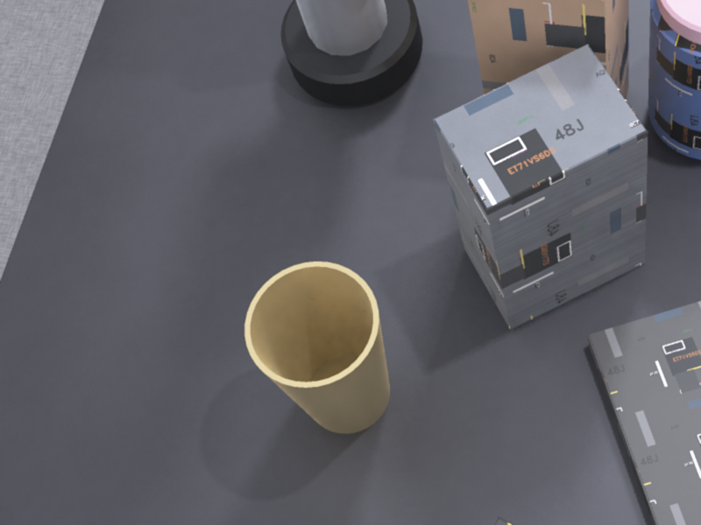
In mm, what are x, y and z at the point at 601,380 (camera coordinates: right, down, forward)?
(147, 69, 794)

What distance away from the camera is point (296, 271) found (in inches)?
29.35

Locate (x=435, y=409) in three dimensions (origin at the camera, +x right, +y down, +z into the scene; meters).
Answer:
(0.051, 0.088, 0.808)

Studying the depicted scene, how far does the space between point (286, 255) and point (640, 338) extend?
0.23 meters

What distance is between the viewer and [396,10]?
2.951ft

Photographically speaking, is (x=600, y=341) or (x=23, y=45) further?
(x=23, y=45)

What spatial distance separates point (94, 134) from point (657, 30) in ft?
1.31

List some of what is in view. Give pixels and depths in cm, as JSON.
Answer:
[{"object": "box", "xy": [548, 184], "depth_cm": 68.9}]

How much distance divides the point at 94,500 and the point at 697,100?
43.2 cm

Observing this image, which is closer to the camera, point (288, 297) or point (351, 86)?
point (288, 297)

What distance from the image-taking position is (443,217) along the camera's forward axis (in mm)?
864

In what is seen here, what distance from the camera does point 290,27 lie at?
909mm

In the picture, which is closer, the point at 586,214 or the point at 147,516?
the point at 586,214

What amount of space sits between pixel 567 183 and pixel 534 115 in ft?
0.13

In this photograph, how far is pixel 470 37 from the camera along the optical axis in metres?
0.92

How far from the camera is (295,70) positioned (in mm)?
903

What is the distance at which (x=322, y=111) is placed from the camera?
0.92 m

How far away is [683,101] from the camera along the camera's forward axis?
31.28 inches
